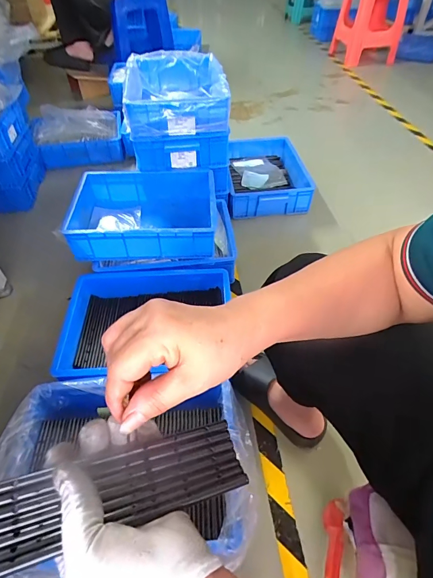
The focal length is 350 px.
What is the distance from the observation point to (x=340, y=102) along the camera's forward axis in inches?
85.09

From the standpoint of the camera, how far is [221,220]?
1.115 metres

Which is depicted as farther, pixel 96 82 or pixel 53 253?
pixel 96 82

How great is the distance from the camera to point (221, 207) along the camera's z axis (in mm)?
1193

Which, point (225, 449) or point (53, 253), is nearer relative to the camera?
point (225, 449)

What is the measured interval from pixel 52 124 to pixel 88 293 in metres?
1.123

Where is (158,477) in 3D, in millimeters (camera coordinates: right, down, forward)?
(-44, 142, 261)

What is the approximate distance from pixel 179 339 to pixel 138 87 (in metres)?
1.354

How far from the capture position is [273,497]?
0.683 meters

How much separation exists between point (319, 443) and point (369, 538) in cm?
29.4

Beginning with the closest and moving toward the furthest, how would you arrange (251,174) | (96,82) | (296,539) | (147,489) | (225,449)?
(147,489) < (225,449) < (296,539) < (251,174) < (96,82)

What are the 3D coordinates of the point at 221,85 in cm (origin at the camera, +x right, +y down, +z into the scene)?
(1.6, -66.5, 113.6)

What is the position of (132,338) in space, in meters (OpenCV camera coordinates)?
(-0.059, 0.034, 0.243)

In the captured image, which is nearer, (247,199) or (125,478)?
(125,478)

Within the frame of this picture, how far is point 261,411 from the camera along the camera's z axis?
782mm

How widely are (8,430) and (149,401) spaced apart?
1.840 ft

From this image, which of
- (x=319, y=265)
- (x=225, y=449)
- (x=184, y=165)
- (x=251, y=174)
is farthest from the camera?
(x=251, y=174)

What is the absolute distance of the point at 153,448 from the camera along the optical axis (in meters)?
0.270

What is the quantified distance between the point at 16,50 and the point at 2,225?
90.6 cm

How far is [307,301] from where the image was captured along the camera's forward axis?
305mm

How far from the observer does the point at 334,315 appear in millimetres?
324

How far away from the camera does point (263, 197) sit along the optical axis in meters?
1.247

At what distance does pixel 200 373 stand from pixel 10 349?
0.881 metres
